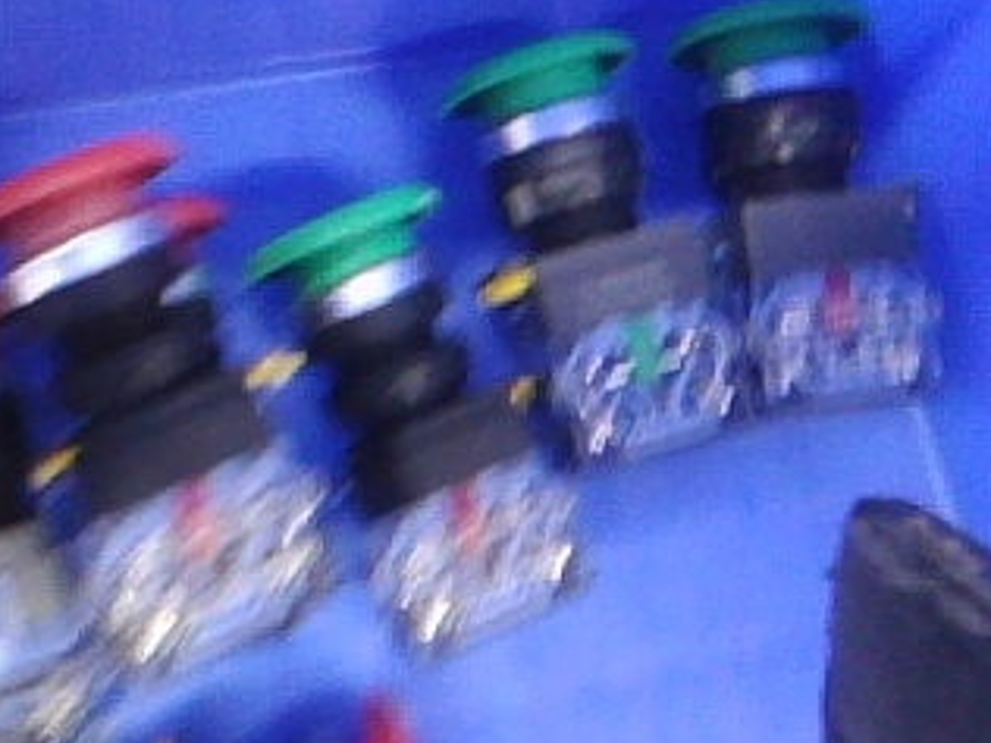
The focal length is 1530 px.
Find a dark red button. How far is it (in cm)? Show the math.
Location: (86, 189)
Edge pixels: (47, 163), (78, 235)
Apparent size = √((78 - 47)² + (235 - 163)²) = 78 px
True size ≈ 1.2 cm
Distance from the camera = focal length · true size / apparent size = 1530 · 1.2 / 78 = 23.5 cm
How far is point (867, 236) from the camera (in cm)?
28.5
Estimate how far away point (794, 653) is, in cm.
29.4
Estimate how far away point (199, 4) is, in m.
0.26
